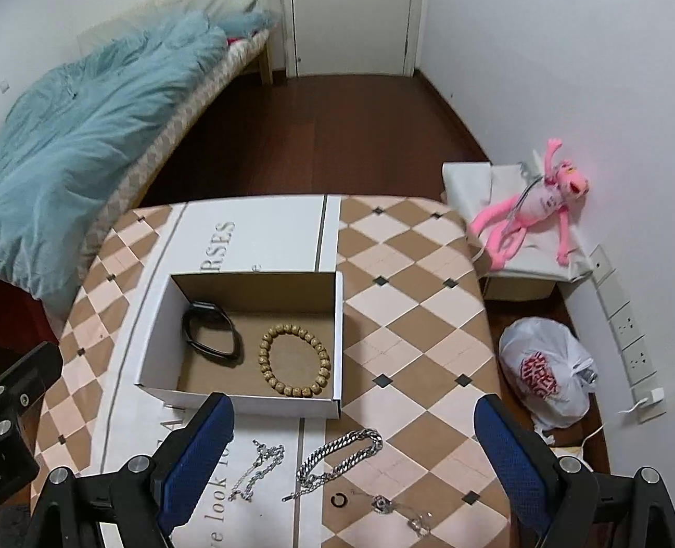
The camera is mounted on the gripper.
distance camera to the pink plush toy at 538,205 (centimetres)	71
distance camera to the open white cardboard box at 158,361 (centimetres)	26
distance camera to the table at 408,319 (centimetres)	34
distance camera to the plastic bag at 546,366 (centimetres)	54
